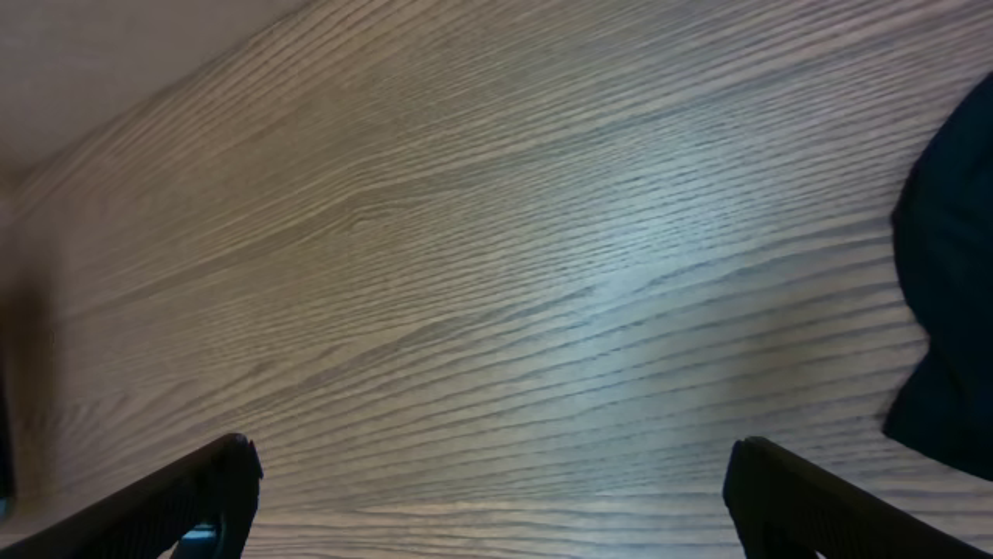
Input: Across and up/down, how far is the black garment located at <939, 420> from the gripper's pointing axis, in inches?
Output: Shift 8.1 inches right and 3.3 inches down.
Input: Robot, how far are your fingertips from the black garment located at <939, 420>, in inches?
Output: It measures 9.8 inches.
